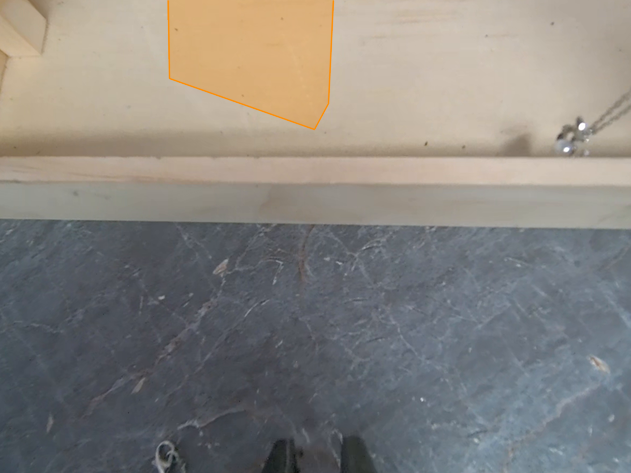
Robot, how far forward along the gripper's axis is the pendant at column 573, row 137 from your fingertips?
In the pointing direction, the distance still to close between the jaws and the pendant at column 573, row 137 is 0.072 m.

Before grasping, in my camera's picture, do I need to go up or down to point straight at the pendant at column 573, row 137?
For pointing at the pendant at column 573, row 137, the required shift in the wrist image is up.

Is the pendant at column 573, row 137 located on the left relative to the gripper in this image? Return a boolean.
False

